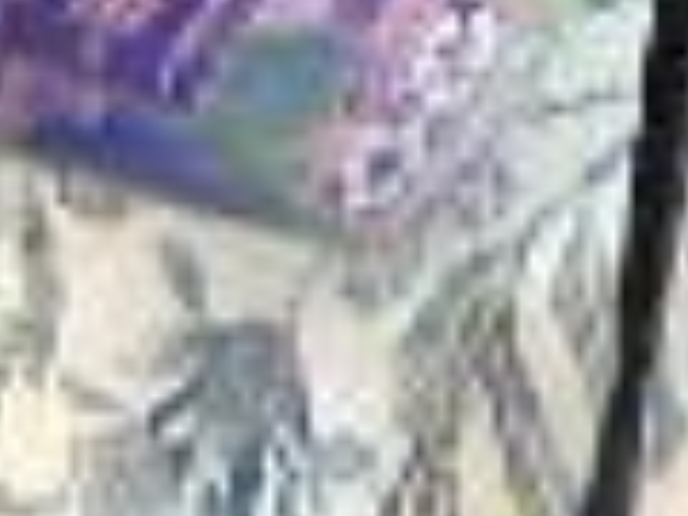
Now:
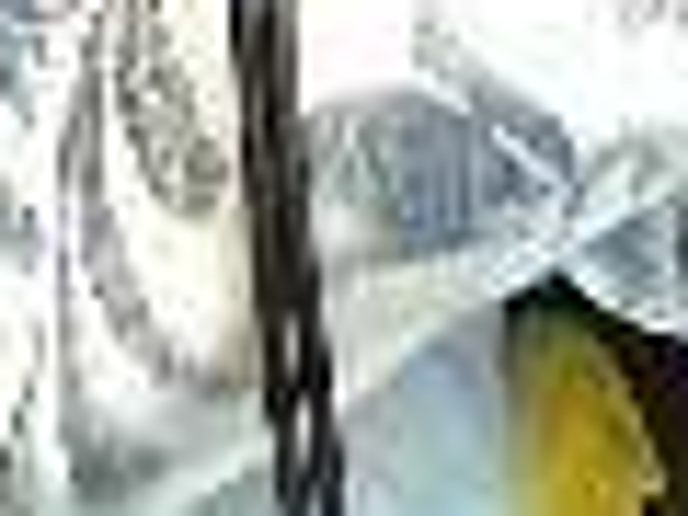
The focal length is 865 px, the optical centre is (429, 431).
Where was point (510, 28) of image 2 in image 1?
out of view
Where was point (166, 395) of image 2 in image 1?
out of view
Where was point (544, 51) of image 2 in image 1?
out of view
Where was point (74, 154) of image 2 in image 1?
out of view
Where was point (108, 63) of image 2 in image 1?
out of view
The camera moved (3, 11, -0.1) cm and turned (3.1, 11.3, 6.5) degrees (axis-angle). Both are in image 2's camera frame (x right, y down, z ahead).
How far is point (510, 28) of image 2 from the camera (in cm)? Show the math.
Match in image 1: out of view, so can't triangulate
Estimated depth ≈ 12.5 cm
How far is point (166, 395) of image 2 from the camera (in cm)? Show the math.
Match in image 1: out of view, so can't triangulate
Estimated depth ≈ 15.6 cm
